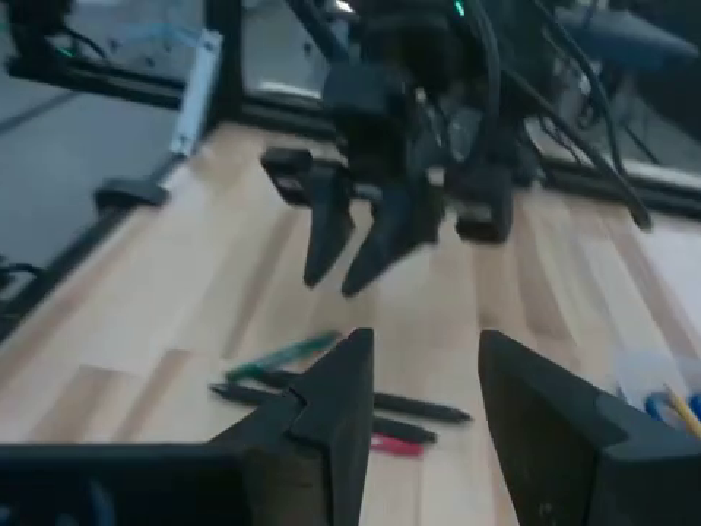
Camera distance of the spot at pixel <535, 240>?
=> I'd say 51.4 centimetres.
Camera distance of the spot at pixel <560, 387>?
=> I'd say 7.3 centimetres.
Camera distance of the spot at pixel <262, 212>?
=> I'd say 47.9 centimetres.
